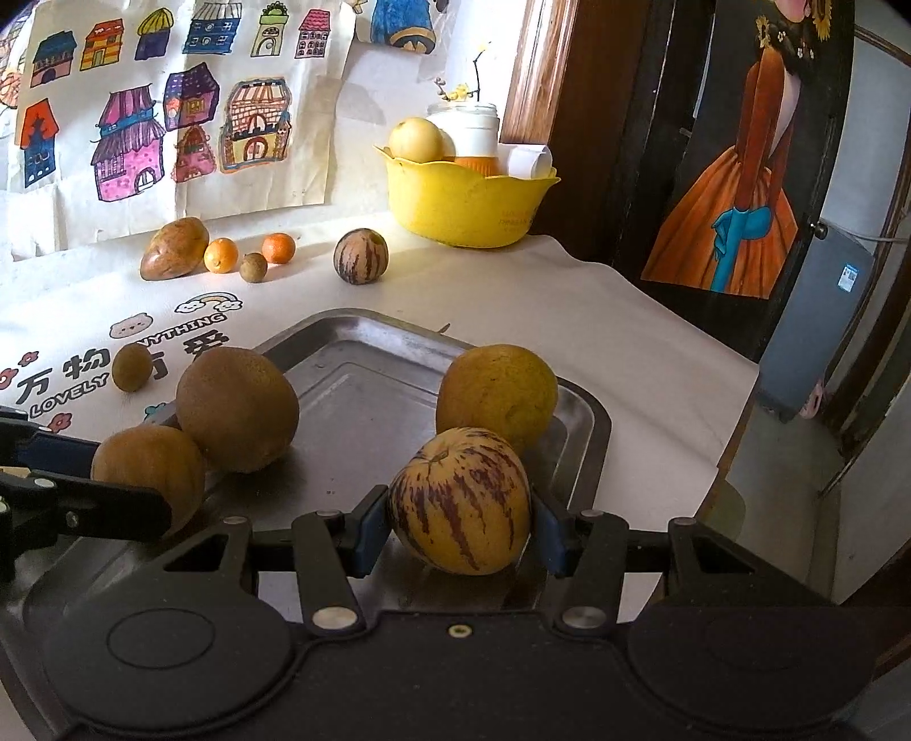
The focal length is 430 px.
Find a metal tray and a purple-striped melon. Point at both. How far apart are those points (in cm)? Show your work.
Metal tray: at (365, 374), depth ~ 24.8 cm
Purple-striped melon: at (460, 505), depth ~ 11.9 cm
Gap in the image plane ~ 7.1 cm
Depth gap = 24.8 - 11.9 = 12.9 cm
Straight-line distance = sqrt(gap in the image plane**2 + depth gap**2) = sqrt(7.1**2 + 12.9**2) = 14.7 cm
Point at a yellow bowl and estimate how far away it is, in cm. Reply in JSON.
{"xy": [444, 202], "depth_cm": 39.1}
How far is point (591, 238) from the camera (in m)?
0.664
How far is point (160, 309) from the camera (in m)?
0.271
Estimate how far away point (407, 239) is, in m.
0.451
